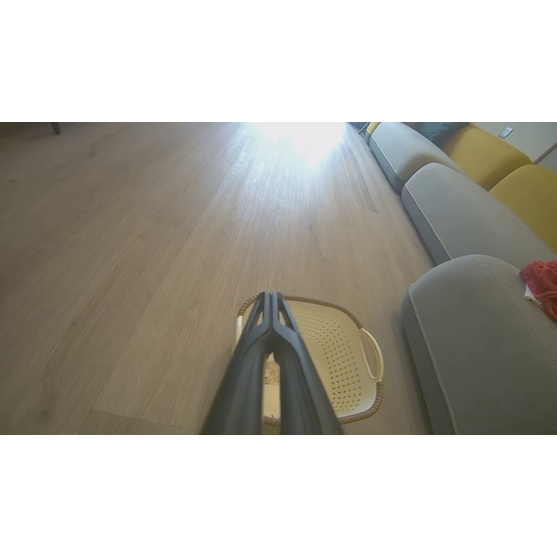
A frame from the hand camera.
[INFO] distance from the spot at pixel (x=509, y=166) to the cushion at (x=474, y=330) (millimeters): 1812
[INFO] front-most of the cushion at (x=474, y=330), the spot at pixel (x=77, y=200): cushion at (x=474, y=330)
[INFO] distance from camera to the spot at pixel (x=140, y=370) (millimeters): 422
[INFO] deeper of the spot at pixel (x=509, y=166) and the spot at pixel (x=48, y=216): spot at pixel (x=509, y=166)
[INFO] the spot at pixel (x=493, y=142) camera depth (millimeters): 1583
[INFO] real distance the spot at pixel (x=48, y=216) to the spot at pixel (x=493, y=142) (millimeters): 2721
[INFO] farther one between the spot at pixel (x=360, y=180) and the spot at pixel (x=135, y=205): spot at pixel (x=360, y=180)
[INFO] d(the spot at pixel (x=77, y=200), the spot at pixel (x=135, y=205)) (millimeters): 150
